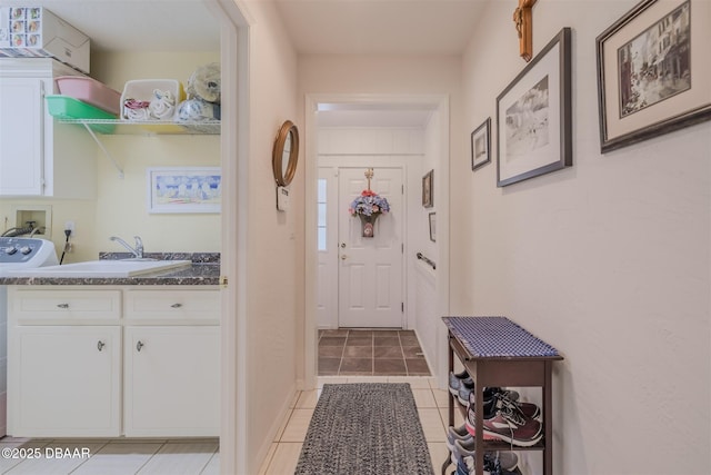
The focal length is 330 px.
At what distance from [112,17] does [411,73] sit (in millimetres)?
1928

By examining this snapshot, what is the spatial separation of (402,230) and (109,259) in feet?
9.27

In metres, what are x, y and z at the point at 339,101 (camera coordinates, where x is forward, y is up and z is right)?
(2.41, 1.00, -0.12)

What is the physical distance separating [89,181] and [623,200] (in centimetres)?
288

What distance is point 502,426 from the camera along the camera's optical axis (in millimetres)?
1172

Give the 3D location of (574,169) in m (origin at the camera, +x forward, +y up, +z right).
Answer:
(1.06, 0.22, 0.71)

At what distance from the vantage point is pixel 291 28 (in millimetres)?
2094

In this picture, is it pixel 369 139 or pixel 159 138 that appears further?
pixel 369 139

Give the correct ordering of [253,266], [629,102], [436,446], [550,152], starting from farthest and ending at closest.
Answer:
1. [436,446]
2. [253,266]
3. [550,152]
4. [629,102]

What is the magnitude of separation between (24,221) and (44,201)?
177mm

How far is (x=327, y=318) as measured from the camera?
3.97 meters

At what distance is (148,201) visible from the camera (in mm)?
2279

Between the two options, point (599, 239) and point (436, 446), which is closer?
point (599, 239)

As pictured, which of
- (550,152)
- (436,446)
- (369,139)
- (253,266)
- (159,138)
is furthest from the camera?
(369,139)

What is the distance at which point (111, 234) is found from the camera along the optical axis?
2289mm

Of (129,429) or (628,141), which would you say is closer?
(628,141)

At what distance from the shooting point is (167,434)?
1.70m

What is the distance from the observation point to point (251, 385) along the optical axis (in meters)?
1.50

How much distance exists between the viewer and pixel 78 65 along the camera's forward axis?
6.96 ft

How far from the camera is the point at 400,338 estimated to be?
3641mm

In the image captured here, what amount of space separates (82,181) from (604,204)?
9.30ft

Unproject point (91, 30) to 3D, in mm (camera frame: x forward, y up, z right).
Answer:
(2092, 1317, -1681)

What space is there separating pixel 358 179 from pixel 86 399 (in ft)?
10.0
